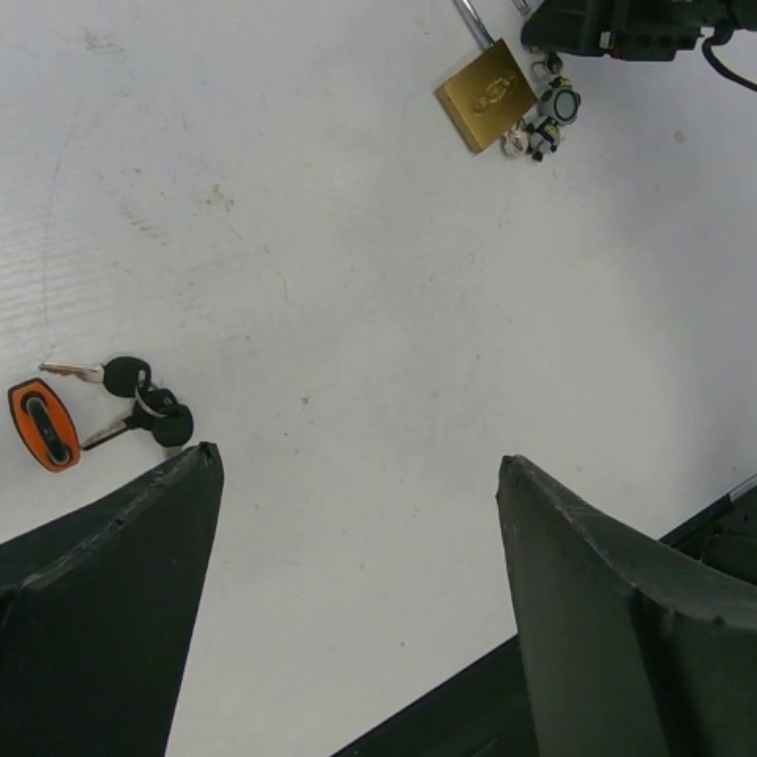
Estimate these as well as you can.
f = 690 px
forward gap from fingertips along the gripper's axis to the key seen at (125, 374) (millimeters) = 151
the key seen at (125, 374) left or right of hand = left
